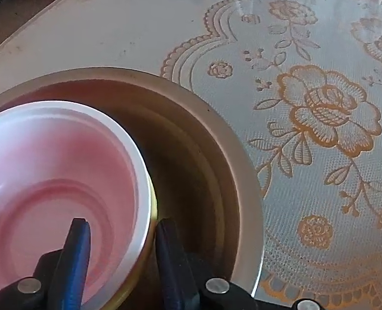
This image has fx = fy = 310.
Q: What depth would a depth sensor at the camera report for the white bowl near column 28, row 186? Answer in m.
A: 0.152 metres or so.
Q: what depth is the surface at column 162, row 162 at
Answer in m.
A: Maybe 0.152 metres.
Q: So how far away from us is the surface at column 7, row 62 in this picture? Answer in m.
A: Roughly 0.266 metres from the viewpoint.
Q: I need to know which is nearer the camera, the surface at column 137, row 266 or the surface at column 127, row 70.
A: The surface at column 137, row 266 is closest.
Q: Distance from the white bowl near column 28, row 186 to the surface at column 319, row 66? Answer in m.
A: 0.244 metres or so.
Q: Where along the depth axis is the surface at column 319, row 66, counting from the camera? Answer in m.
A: Estimated at 0.245 metres.
